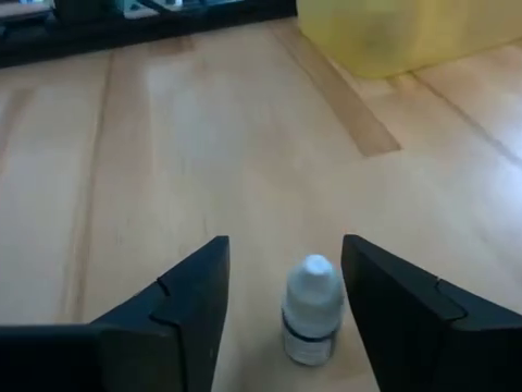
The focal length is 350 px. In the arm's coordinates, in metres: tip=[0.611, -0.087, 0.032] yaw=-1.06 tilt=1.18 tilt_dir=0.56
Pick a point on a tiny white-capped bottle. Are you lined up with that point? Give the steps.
Tiny white-capped bottle: pixel (310, 310)
Going straight down, the gripper lands at: (301, 306)
Error right in the image ≈ 0.003 m
Error up in the image ≈ -0.019 m
Image right, in the arm's axes = (cos(yaw), sin(yaw)) = (cos(-1.06), sin(-1.06)) = (0.489, -0.872)
Image up, in the arm's axes = (-sin(yaw), cos(yaw)) = (0.872, 0.489)
Move = error right · image right + error up · image up = 0.003 · (0.489, -0.872) + (-0.019) · (0.872, 0.489) = (-0.015, -0.012) m
Target = tip + move = (0.611, -0.087) + (-0.015, -0.012) = (0.596, -0.099) m
Length of the move = √((-0.015)² + (-0.012)²) = 0.019 m
Lined up (within 0.02 m)? 0.019 < 0.02, so yes
